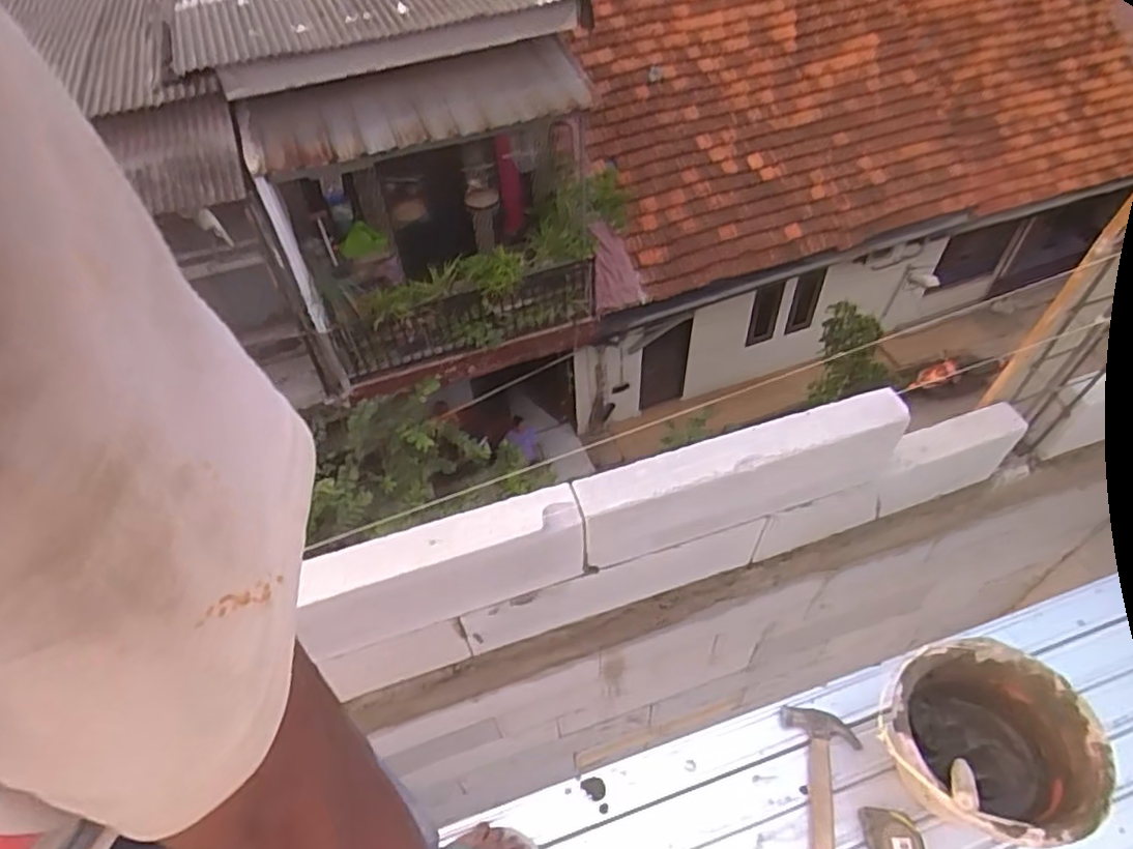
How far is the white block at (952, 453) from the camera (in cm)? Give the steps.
Opposite edges: (882, 480), (1026, 429)
True size ≈ 32.2 cm
Apparent size = √((1026 - 882)² + (480 - 429)²) = 153 px
Focal length ≈ 690 px
Distance from the camera = focal length · true size / apparent size = 690 · 32.2 / 153 = 145.2 cm
